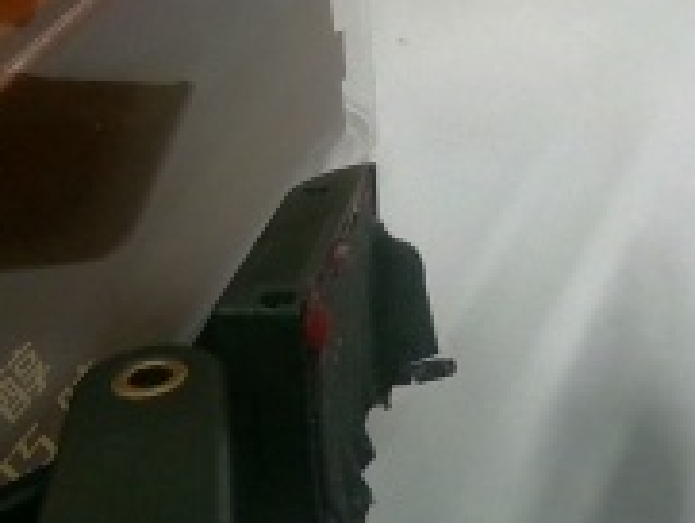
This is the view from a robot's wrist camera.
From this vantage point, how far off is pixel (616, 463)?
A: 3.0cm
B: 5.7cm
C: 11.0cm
C
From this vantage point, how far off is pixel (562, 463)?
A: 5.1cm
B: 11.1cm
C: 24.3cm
B
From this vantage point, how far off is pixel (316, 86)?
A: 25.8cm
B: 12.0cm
B
